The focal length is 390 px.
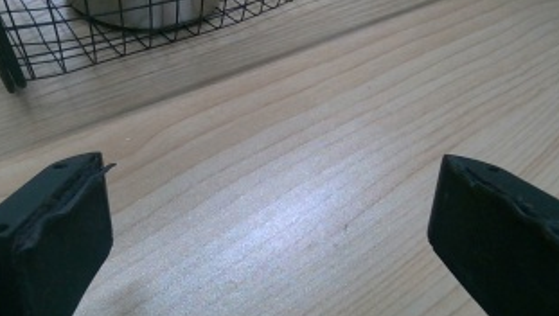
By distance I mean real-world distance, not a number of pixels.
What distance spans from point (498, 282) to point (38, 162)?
0.486ft

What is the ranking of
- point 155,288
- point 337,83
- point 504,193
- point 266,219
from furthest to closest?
point 337,83 → point 266,219 → point 155,288 → point 504,193

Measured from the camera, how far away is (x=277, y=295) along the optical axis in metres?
0.13

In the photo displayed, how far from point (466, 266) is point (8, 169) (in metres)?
0.15

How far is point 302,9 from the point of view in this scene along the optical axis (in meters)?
0.24

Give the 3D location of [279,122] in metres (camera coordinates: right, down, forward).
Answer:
(0.000, -0.015, 0.176)

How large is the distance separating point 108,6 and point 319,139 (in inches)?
4.58

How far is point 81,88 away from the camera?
0.17 metres

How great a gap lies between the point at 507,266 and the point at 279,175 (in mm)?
94

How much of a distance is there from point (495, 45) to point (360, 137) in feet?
0.44

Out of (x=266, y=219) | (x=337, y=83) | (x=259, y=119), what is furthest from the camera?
(x=337, y=83)

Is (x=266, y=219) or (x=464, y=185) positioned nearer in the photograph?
(x=464, y=185)

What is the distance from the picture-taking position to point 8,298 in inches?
2.36

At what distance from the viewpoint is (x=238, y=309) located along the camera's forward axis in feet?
0.40

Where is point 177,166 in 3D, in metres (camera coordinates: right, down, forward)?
(-0.041, 0.003, 0.151)

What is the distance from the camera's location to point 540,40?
27.0cm

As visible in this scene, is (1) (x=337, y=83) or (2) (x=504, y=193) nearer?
(2) (x=504, y=193)

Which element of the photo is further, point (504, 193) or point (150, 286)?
point (150, 286)

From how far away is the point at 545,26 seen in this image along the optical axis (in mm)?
283

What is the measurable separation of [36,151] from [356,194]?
126mm

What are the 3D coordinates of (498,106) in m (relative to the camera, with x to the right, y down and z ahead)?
(0.114, -0.027, 0.216)

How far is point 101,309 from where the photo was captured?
113 mm

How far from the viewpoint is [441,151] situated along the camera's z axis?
0.19m
